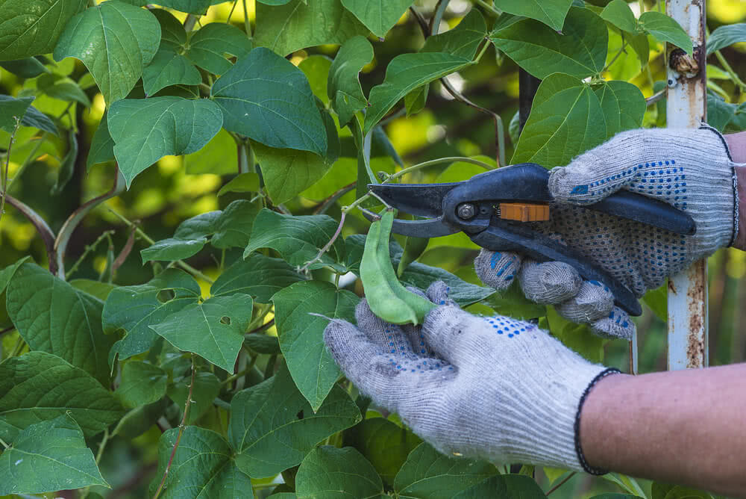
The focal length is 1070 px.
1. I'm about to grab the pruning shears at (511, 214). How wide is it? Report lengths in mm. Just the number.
59
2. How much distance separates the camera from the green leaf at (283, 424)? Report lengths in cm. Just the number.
74.8
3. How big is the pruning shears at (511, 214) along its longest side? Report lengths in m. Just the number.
0.217
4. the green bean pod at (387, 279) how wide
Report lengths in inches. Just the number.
0.8
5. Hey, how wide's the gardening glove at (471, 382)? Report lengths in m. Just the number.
0.087
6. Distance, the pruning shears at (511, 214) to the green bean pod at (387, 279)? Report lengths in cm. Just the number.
9.5
